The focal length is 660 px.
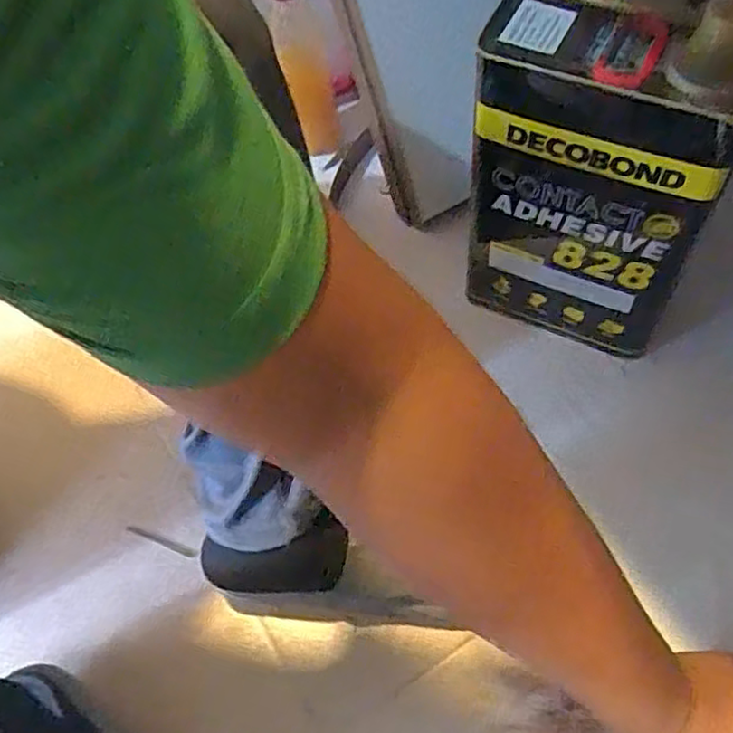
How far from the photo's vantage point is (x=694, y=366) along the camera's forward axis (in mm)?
544

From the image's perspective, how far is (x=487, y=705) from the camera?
0.575 meters

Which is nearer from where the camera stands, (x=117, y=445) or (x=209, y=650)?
(x=209, y=650)

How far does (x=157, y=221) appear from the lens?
0.593 feet

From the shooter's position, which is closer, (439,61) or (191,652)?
(191,652)

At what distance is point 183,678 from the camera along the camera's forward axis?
0.626 meters

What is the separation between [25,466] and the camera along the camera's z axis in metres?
0.767

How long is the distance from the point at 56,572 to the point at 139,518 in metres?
0.092

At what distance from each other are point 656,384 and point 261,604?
418 mm

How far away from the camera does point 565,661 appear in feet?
0.977

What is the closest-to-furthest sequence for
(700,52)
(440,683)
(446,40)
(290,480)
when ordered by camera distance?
1. (700,52)
2. (290,480)
3. (440,683)
4. (446,40)

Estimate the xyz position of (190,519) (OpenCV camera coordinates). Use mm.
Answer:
(-178, 159, 696)

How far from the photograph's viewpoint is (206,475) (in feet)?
1.782

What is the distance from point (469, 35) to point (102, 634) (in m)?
0.681

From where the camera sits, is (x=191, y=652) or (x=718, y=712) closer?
(x=718, y=712)

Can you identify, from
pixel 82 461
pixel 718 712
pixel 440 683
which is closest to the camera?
pixel 718 712

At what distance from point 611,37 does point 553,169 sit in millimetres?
82

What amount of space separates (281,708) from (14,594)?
0.957 feet

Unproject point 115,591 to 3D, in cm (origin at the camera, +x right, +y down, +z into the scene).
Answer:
(-24.4, 22.2, 66.8)

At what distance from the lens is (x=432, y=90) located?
2.493 ft

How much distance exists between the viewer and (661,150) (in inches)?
15.13

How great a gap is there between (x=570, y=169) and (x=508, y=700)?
45.1 cm

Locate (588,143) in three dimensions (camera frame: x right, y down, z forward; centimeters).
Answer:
(13.8, -13.8, 40.6)
